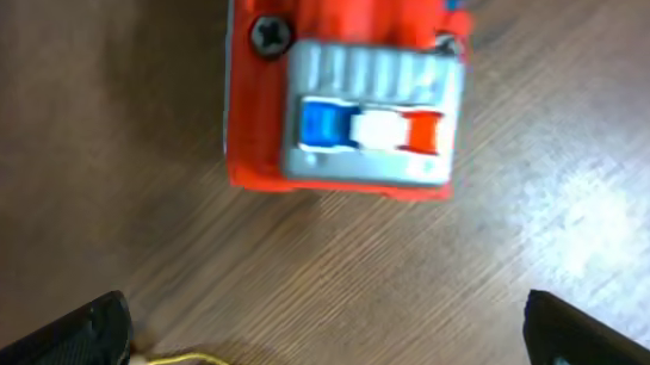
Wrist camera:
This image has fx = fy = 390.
the red toy car above/below tool axis (wrist cam) - Up 5.6 centimeters
the red toy car depth (from camera) - 6.7 centimeters
sideways offset of the red toy car from fingertips - Right 0.5 centimeters
